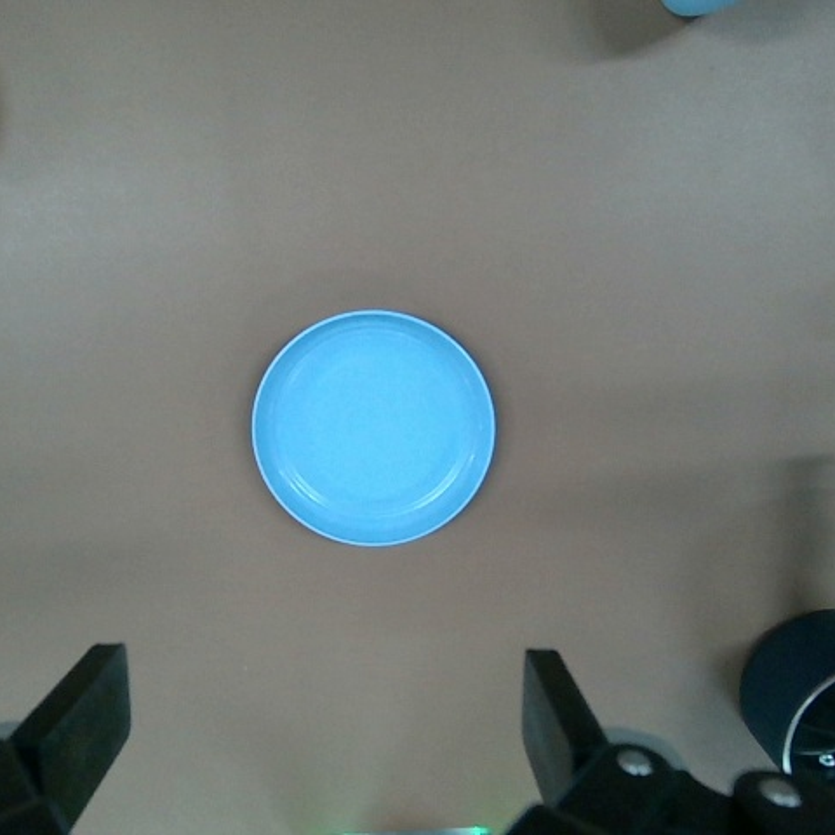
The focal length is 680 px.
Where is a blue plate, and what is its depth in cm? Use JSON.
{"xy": [374, 418], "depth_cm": 56.8}
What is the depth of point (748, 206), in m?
0.533
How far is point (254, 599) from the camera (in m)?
0.611
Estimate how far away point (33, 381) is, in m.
0.571
